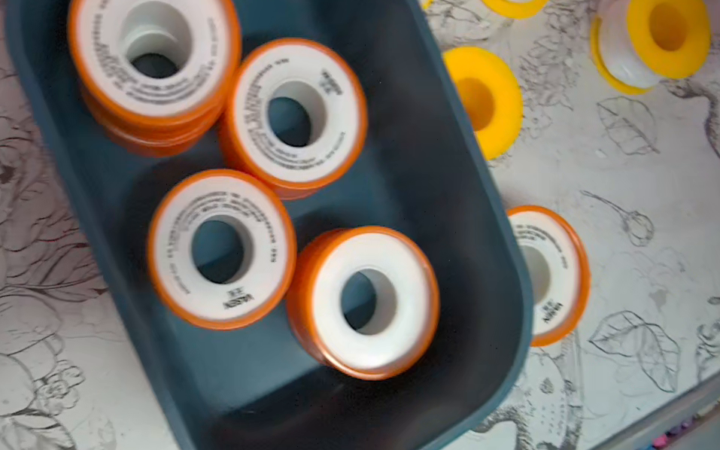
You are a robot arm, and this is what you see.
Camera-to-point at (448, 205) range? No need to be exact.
0.26 m

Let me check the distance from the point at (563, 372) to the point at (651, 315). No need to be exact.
0.07 m

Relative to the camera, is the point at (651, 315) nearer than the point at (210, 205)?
Nope

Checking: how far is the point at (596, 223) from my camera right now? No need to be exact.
0.35 m

